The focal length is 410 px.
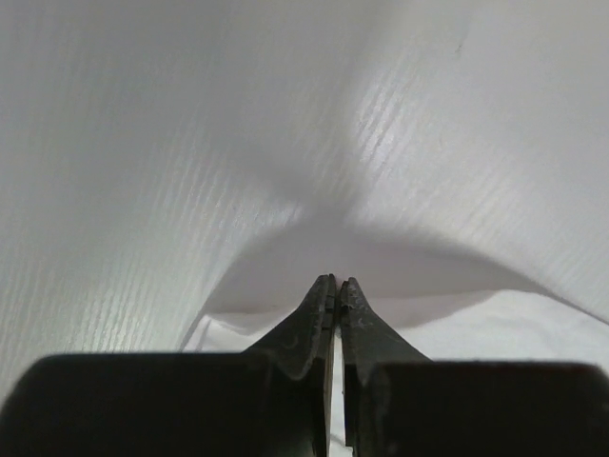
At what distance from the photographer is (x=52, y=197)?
165mm

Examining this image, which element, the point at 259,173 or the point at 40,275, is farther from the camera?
the point at 40,275

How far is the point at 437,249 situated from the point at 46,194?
15.8 centimetres

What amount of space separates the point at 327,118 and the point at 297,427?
4.60 inches

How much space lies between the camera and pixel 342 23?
13.5cm

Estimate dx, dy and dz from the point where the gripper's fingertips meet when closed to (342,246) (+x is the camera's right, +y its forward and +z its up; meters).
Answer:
(0.007, 0.027, 0.011)

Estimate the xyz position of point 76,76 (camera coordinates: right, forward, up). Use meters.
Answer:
(-0.076, 0.144, 0.051)

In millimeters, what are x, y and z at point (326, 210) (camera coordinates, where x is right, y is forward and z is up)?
(9, 168, 8)

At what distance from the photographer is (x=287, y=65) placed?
0.142m

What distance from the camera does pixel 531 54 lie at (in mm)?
140

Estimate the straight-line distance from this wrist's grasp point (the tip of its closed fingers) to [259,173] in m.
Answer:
0.049

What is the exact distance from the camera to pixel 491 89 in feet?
0.477

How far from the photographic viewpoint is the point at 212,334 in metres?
0.199

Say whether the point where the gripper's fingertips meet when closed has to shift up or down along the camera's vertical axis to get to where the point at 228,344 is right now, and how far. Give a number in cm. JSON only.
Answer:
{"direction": "down", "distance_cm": 3.7}

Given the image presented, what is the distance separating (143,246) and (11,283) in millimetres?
60

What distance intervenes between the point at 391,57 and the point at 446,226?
73 millimetres

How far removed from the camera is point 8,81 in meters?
0.145

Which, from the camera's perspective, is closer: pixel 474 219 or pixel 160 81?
pixel 160 81

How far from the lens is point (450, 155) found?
0.515 ft

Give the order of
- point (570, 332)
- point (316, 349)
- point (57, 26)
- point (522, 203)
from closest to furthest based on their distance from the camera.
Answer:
point (316, 349) < point (57, 26) < point (522, 203) < point (570, 332)

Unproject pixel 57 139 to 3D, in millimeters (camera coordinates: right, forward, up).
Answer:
(-88, 154, 32)

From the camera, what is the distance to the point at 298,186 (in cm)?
16.3

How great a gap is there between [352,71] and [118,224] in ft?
0.357

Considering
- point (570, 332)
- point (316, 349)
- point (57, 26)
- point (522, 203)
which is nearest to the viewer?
point (316, 349)

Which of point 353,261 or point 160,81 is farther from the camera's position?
point 353,261

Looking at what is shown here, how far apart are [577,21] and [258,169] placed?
12.5 centimetres

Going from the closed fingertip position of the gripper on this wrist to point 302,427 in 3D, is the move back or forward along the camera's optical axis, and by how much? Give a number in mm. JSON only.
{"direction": "back", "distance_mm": 92}
